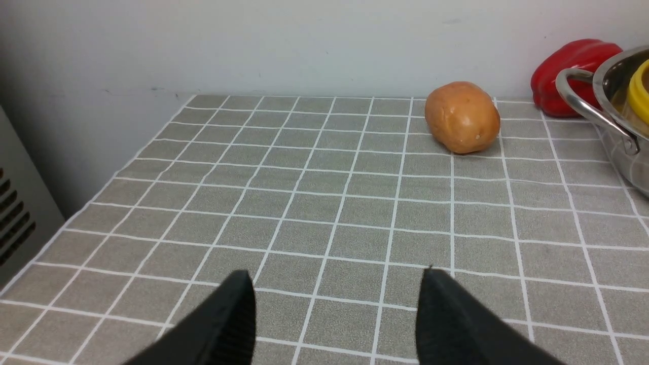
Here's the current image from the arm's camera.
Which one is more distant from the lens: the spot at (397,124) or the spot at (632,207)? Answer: The spot at (397,124).
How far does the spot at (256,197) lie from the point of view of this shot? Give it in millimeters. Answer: 418 millimeters.
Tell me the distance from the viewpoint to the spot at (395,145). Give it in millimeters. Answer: 472 millimeters.
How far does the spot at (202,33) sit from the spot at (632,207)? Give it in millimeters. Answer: 492 millimeters.
